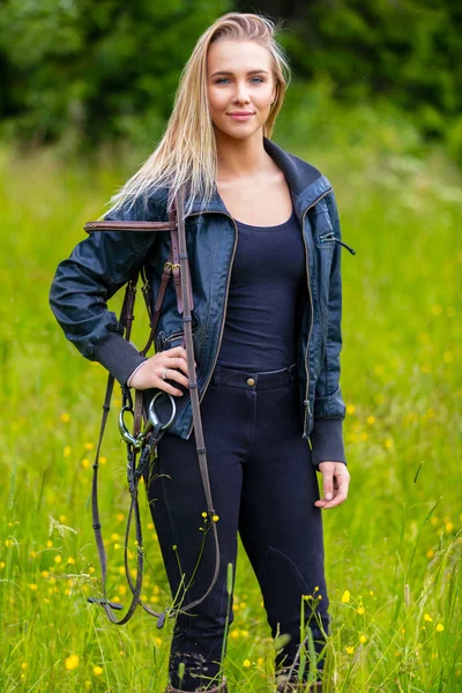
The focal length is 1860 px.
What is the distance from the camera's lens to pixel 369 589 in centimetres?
586

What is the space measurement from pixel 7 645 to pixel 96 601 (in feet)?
1.44

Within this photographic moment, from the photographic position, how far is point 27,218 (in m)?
14.3

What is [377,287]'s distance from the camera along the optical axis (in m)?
12.8

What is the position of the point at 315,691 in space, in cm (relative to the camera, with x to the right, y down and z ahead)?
(20, 82, 441)

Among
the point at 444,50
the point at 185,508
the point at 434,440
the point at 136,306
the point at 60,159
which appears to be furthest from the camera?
the point at 444,50

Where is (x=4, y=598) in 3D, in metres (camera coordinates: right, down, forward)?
(-0.62, 0.69, 5.12)

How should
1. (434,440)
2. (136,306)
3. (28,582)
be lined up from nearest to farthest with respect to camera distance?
(28,582)
(434,440)
(136,306)

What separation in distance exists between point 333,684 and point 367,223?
11561mm

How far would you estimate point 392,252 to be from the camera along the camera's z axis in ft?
47.1

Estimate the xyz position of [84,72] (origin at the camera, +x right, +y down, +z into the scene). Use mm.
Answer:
(-1907, -3579, 24312)

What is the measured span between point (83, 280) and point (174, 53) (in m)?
19.6

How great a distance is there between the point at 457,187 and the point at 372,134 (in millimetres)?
2946

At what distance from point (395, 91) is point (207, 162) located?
2606 cm

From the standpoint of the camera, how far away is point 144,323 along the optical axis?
33.3 feet

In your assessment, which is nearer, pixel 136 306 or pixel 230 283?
pixel 230 283

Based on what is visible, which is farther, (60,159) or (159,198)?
(60,159)

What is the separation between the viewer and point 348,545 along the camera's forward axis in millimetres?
6109

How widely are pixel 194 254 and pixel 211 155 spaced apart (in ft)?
0.93

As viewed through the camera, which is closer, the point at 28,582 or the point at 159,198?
the point at 159,198

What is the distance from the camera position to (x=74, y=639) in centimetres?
503

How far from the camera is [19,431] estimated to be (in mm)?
8195

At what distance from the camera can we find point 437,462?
25.7 feet
